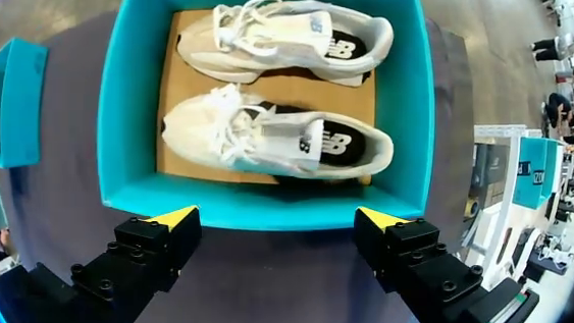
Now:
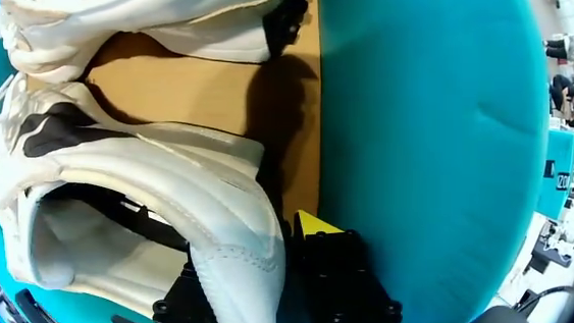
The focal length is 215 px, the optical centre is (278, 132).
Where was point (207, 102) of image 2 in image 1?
[332, 102]
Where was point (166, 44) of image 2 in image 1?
[319, 75]
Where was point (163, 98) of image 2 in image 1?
[311, 98]
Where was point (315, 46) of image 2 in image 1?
[373, 83]
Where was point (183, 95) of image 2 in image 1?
[321, 98]
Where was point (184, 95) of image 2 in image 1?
[321, 98]
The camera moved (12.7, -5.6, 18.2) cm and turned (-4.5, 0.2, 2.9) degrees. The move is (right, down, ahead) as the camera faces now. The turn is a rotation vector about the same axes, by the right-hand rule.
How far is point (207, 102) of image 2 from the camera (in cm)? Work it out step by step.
Match in image 1: (332, 102)
Lens distortion: small
Corrected for the turn = (332, 102) rotated by (4.5, -0.2, -2.9) degrees = (330, 82)
Shift in x = 330 - 207 = 123 px
Pixels from centre = 330 - 278 = 52 px
Depth = (focal length · move right - pixels from centre · move ahead) / shift = (215 · 12.7 - 52 · 18.2) / 123 = (2730.5 - 946.4) / 123 = 1784.1 / 123 = 14.5 cm
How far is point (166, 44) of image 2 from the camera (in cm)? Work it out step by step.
Match in image 1: (319, 75)
Lens distortion: too large to triangulate
Depth by eye ≈ 11.7 cm
